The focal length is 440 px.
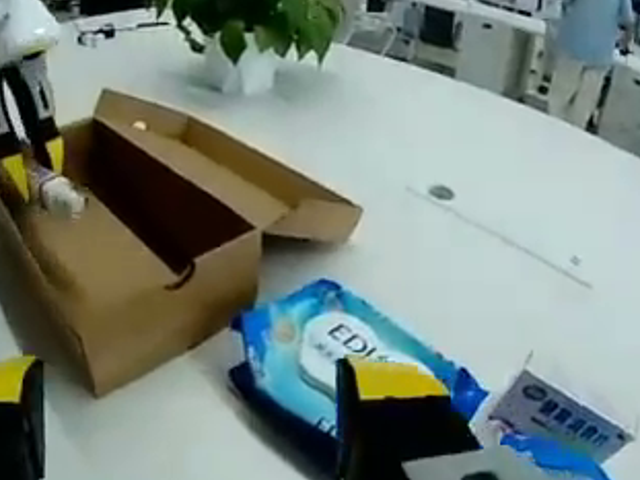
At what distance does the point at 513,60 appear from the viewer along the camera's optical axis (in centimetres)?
283.4

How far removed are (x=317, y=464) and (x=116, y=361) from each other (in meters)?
0.156

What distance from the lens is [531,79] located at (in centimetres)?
283.8

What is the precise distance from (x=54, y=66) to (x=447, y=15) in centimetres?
459.6

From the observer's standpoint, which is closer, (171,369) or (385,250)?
(171,369)

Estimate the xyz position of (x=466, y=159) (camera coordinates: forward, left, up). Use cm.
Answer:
(67.3, -24.3, 11.9)

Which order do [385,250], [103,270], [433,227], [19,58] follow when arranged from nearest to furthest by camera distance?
1. [19,58]
2. [103,270]
3. [385,250]
4. [433,227]

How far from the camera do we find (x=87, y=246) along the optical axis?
0.398m

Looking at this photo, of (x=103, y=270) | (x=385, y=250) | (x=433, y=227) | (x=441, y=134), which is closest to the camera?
(x=103, y=270)

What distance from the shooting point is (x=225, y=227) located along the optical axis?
1.137ft

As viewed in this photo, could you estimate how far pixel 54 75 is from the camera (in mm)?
828

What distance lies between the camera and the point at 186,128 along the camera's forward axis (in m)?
0.571

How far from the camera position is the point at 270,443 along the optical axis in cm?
28.0

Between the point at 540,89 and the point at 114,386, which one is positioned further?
the point at 540,89

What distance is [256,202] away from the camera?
455mm

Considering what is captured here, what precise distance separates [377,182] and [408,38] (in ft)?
14.130

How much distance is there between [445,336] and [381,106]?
1.838 ft

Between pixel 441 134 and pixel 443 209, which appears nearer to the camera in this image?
pixel 443 209

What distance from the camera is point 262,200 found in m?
0.476

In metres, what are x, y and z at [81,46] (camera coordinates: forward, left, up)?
(1.062, 0.696, 0.581)

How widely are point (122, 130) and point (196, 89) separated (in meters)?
0.382

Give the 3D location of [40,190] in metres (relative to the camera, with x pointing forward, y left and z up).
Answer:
(0.318, 0.240, 0.038)

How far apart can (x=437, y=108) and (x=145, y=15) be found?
130.8 centimetres
